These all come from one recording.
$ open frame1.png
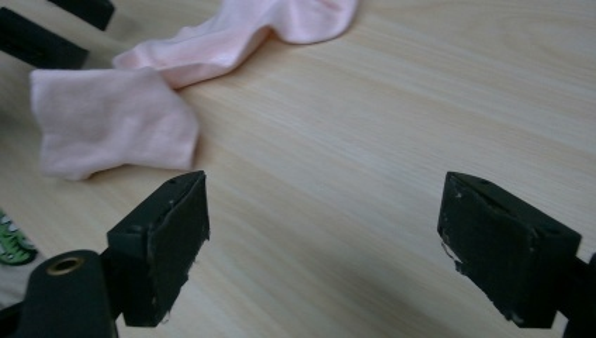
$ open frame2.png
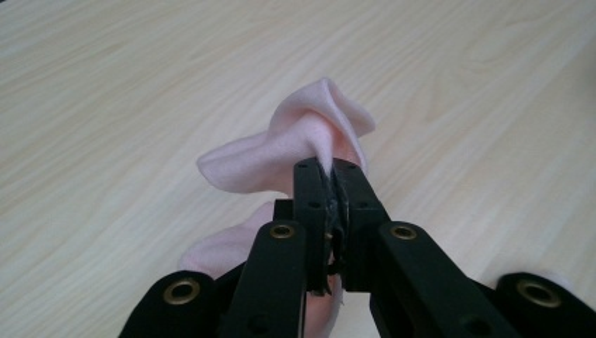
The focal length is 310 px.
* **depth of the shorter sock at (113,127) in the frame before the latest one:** 17 cm.
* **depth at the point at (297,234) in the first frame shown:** 15 cm.
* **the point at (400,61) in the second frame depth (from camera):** 30 cm.
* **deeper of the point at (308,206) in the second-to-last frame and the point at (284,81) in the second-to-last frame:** The point at (284,81) in the second-to-last frame.
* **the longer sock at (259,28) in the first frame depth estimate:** 20 cm.
